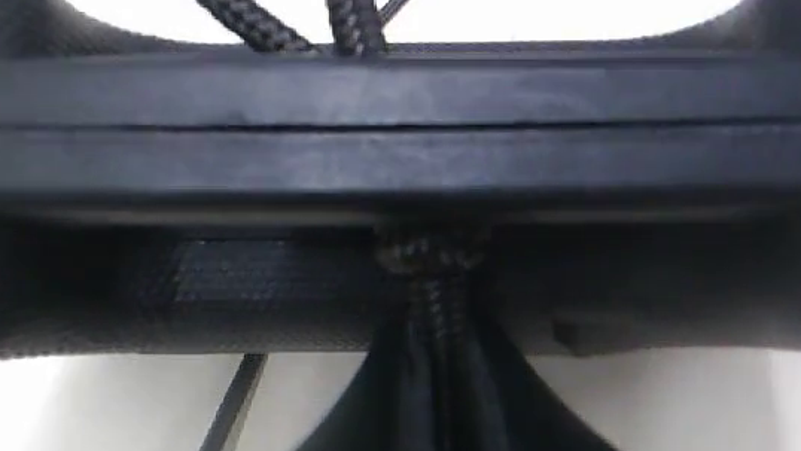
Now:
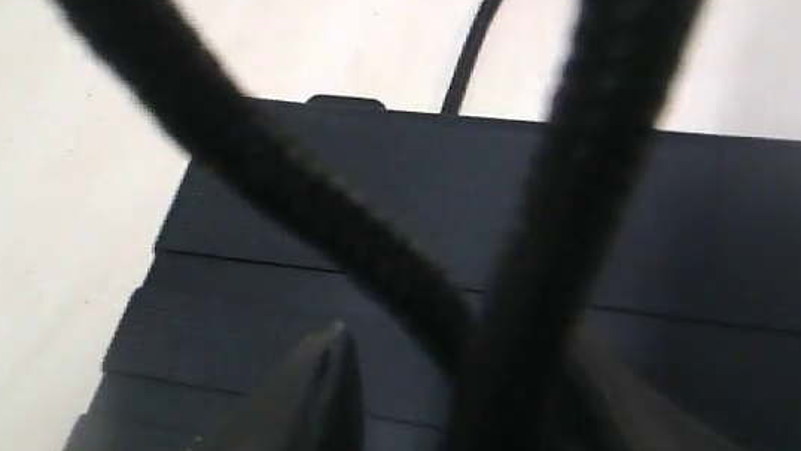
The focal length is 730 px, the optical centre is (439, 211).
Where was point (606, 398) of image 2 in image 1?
on the gripper
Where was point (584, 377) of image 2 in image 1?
on the gripper
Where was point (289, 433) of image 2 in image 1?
on the gripper
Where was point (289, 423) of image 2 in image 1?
on the gripper
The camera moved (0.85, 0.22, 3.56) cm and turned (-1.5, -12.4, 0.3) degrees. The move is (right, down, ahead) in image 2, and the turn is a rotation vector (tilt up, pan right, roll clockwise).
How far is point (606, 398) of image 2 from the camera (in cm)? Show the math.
Same point in image 1: it moves with the camera, so can't triangulate
Depth ~ 8.7 cm
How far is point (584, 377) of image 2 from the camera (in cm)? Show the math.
Same point in image 1: it moves with the camera, so can't triangulate
Depth ~ 9.3 cm
